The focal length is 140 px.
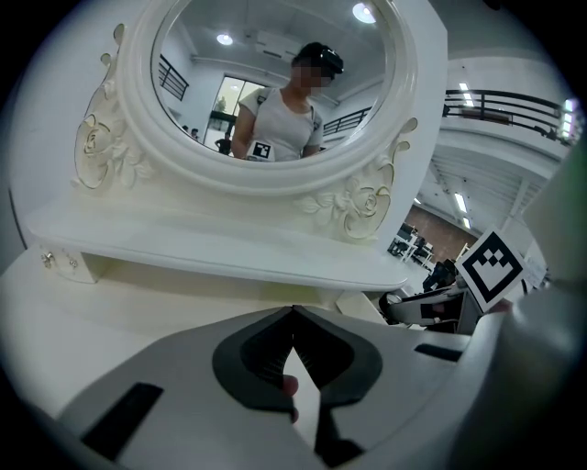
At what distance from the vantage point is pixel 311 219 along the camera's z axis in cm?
25.2

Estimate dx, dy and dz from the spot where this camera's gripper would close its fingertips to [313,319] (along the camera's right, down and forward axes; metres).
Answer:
(0.006, 0.000, -0.029)

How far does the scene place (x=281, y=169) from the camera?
18.4 cm

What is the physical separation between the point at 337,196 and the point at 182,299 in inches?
11.85

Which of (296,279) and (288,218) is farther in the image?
(288,218)

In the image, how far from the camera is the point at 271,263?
0.503 feet

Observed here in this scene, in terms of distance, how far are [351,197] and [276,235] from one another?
0.16m

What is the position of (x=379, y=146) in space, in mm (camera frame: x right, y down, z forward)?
(156, -162, 197)

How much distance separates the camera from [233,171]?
0.554ft

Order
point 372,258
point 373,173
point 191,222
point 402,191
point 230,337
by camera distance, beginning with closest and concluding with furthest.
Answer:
point 230,337, point 191,222, point 373,173, point 372,258, point 402,191

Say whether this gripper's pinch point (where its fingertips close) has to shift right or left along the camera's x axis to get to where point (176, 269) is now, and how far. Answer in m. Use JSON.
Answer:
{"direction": "left", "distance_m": 0.120}

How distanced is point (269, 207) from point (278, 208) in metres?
0.02

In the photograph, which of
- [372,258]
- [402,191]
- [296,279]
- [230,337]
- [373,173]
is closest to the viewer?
[230,337]

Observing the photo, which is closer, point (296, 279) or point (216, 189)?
point (296, 279)

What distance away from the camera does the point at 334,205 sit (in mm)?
249

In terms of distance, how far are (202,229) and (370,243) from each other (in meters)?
0.35

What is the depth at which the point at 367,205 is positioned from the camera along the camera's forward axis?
24.2 centimetres

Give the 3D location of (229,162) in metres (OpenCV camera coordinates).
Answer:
(-0.083, -0.101, 0.165)

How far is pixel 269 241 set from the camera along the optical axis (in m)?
0.20

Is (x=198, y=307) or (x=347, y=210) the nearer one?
(x=198, y=307)

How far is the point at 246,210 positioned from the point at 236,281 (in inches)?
4.77

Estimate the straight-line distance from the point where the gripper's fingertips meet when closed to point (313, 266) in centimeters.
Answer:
7.2

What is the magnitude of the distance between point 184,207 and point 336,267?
247 mm

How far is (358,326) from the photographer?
72mm

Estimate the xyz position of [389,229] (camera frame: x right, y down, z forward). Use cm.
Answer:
(30.0, -2.1, 37.6)

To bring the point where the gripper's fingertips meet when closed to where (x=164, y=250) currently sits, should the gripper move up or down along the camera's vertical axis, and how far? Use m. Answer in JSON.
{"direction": "up", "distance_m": 0.040}

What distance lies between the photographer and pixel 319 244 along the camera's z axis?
0.25 m
